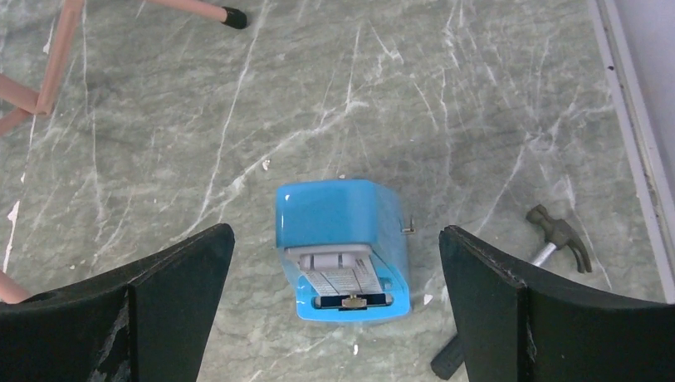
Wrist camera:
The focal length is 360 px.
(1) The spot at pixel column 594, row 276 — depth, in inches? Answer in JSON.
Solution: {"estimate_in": 11.7}
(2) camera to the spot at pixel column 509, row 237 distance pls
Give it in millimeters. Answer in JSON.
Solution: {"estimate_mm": 314}
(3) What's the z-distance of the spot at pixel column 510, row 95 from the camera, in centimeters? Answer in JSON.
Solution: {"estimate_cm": 34.7}
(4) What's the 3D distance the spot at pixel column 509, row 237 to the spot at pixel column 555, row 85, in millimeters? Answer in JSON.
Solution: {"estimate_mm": 161}
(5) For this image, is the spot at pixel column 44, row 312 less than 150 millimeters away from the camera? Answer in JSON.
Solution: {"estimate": true}
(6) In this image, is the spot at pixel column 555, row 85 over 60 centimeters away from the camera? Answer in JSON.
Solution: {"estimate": false}
